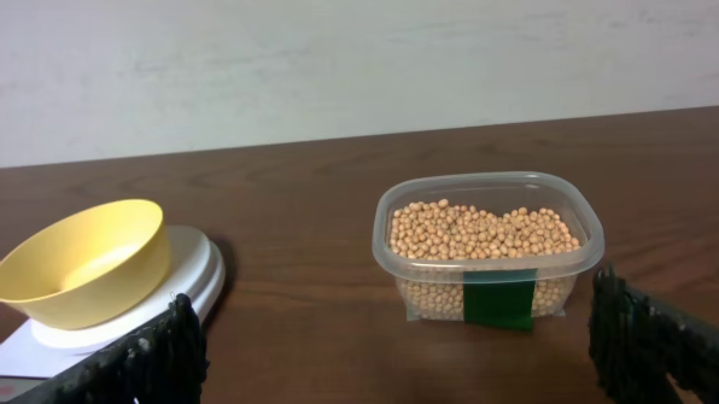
| gripper-frame in-plane gripper move to the white scale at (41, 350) (metres) | left: 0.26; down: 0.16 |
| required lateral move for the green tape strip | right |
| fingertips to the white scale along approach axis (metres) | 0.14 |
| left/right shift for the pale yellow bowl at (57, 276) (metres) | left: 0.27 |
